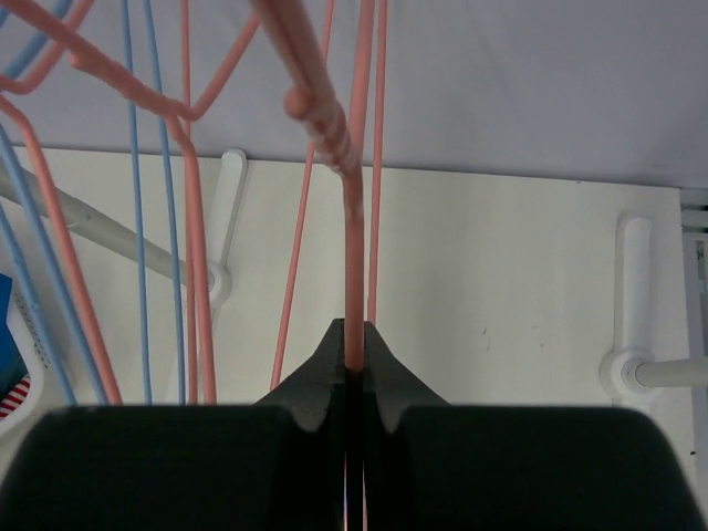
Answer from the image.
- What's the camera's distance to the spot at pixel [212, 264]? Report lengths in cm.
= 54.0
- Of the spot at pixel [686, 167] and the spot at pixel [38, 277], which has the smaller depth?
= spot at pixel [686, 167]
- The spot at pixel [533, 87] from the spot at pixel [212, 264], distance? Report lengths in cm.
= 40.7
